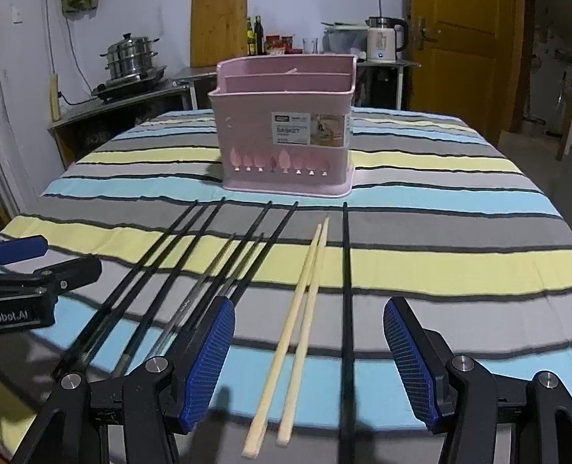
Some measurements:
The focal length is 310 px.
Input: What is the direct line distance between the point at [395, 195] and the point at [319, 303]?
[a] 4cm [b] 8cm [c] 2cm [d] 16cm
Output: [d] 16cm
Input: Is the gap between the camera and the point at [395, 195] smaller than 52cm?
[a] Yes [b] No
Output: [a] Yes
Input: If you stretched a string from the point at [541, 118] straight to the point at [542, 97], how long would it be?
[a] 25cm [b] 13cm
Output: [a] 25cm
Input: Estimate depth: the point at [169, 137].
[a] 50cm [b] 34cm
Output: [a] 50cm
Input: How do the point at [202, 357] and the point at [319, 303] compare, which is closer to the camera?
[a] the point at [319, 303] [b] the point at [202, 357]
Output: [b] the point at [202, 357]
Input: Find the distance between the point at [541, 118] and the camera.
[a] 250cm [b] 407cm [c] 660cm
Output: [a] 250cm
